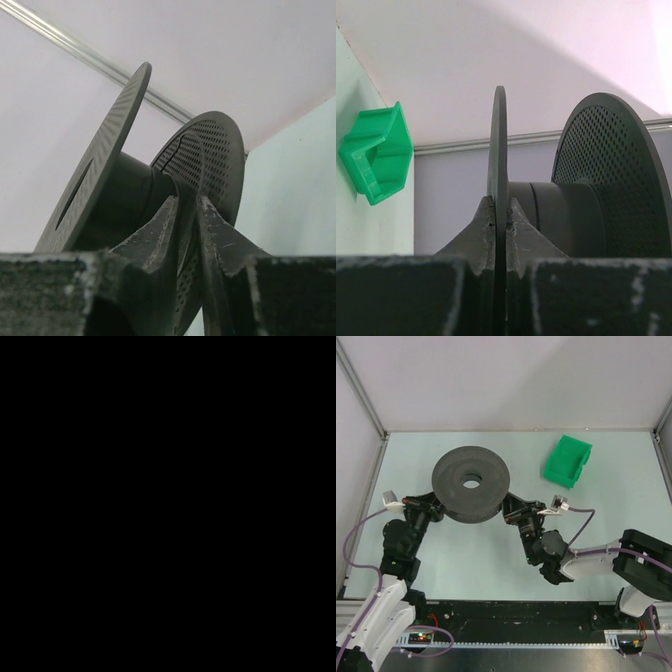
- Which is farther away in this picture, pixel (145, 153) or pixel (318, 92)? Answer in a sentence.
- The more distant is pixel (145, 153).
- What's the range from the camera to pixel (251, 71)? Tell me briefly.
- Maybe 0.660 m.
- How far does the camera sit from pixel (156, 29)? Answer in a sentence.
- It's 0.682 m away.
